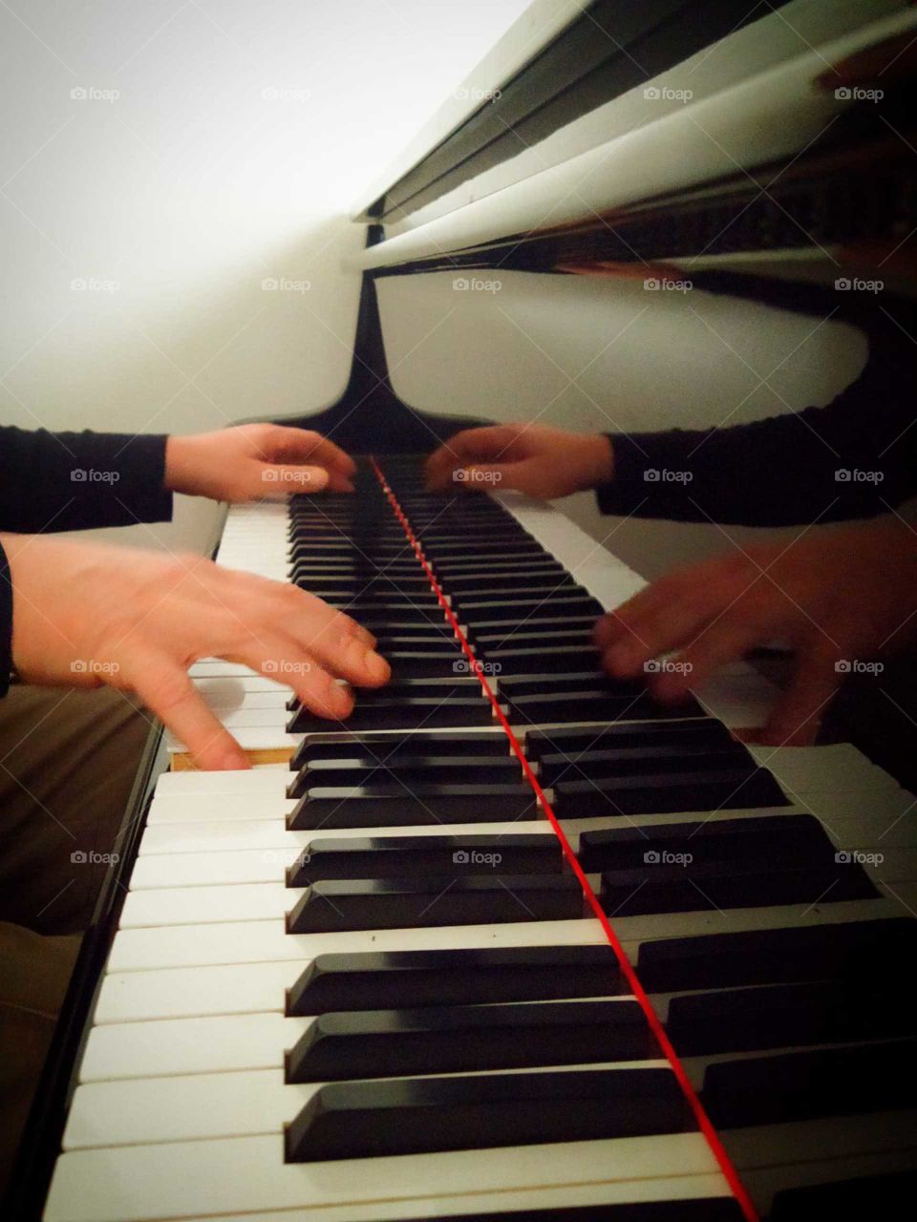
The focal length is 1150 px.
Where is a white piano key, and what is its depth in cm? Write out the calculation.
Position in the image: (210, 1106)
Endpoints: (69, 1121), (665, 1062)
Apparent span = sqrt((665 - 69)^2 + (1121 - 1062)^2) = 599 px
True span: about 14.4 cm
Distance = focal length * true span / apparent span = 1150 * 14.4 / 599 = 27.6 cm
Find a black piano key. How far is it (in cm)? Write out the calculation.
Position in the image: (480, 1112)
Endpoints: (287, 1130), (682, 1098)
Apparent span = sqrt((682 - 287)^2 + (1130 - 1098)^2) = 396 px
True span: about 9.4 cm
Distance = focal length * true span / apparent span = 1150 * 9.4 / 396 = 27.3 cm
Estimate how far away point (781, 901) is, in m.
0.30
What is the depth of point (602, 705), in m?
0.38
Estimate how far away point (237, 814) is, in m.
0.37
